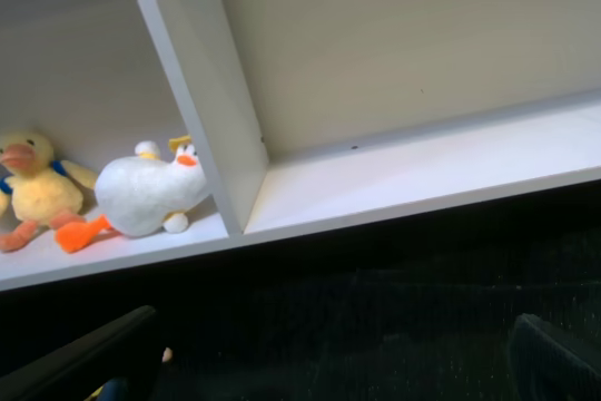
If this image were rotated a full 360 degrees, on which side of the white duck plush @ (x=149, y=189) would the yellow duck plush @ (x=40, y=189) be, right or left?
left
If a sheet were pulled sideways across the picture so it covered the white duck plush @ (x=149, y=189) before the yellow duck plush @ (x=40, y=189), which side would it come from, right or left?
right
